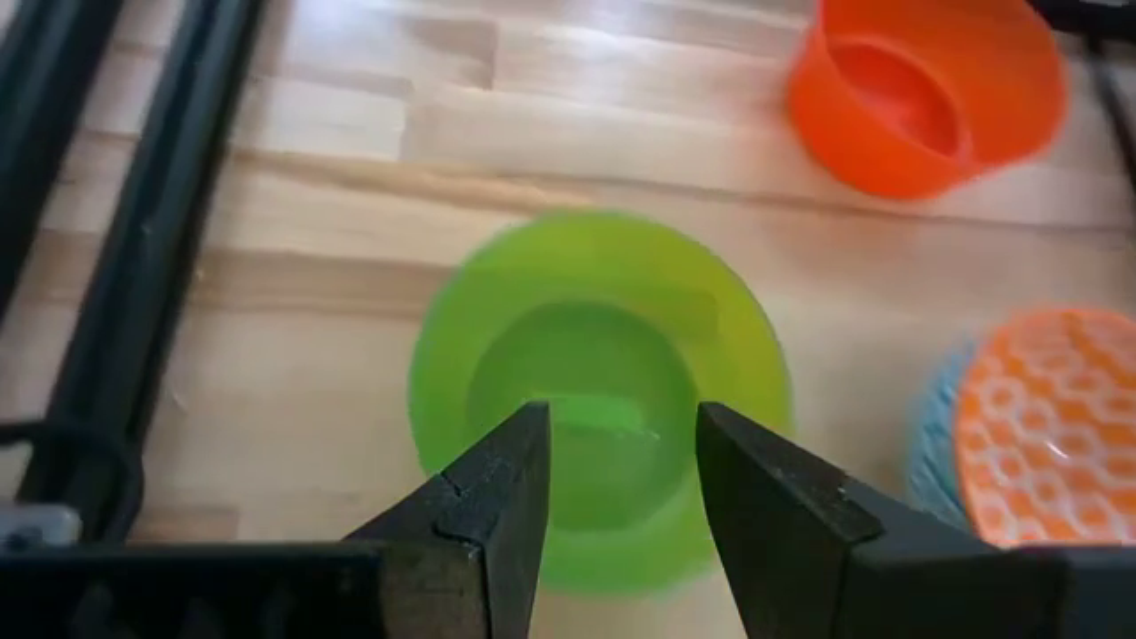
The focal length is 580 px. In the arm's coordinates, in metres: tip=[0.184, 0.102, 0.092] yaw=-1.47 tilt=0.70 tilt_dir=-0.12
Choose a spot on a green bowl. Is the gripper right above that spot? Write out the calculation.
Green bowl: at (597, 318)
Where the gripper would land: (546, 472)
Offset right in the image ~ 0.018 m
Offset up in the image ~ 0.058 m
Image right, in the arm's axes = (cos(yaw), sin(yaw)) = (cos(-1.47), sin(-1.47)) = (0.101, -0.995)
Image up, in the arm's axes = (-sin(yaw), cos(yaw)) = (0.995, 0.101)
Move = offset right * image right + offset up * image up = 0.018 * (0.101, -0.995) + 0.058 * (0.995, 0.101) = (0.060, -0.012) m
Target = tip + move = (0.184, 0.102) + (0.060, -0.012) = (0.244, 0.090) m
Distance to move = sqrt(0.060**2 + (-0.012)**2) = 0.061 m
Lined up (within 0.02 m)? 0.061 >= 0.02, so no
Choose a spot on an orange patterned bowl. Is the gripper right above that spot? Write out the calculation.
Orange patterned bowl: at (1048, 389)
Where the gripper would land: (546, 472)
Offset right in the image ~ 0.171 m
Offset up in the image ~ 0.027 m
Image right, in the arm's axes = (cos(yaw), sin(yaw)) = (cos(-1.47), sin(-1.47)) = (0.101, -0.995)
Image up, in the arm's axes = (-sin(yaw), cos(yaw)) = (0.995, 0.101)
Move = offset right * image right + offset up * image up = 0.171 * (0.101, -0.995) + 0.027 * (0.995, 0.101) = (0.044, -0.167) m
Target = tip + move = (0.184, 0.102) + (0.044, -0.167) = (0.228, -0.065) m
Distance to move = sqrt(0.044**2 + (-0.167)**2) = 0.173 m
Lined up (within 0.02 m)? 0.173 >= 0.02, so no
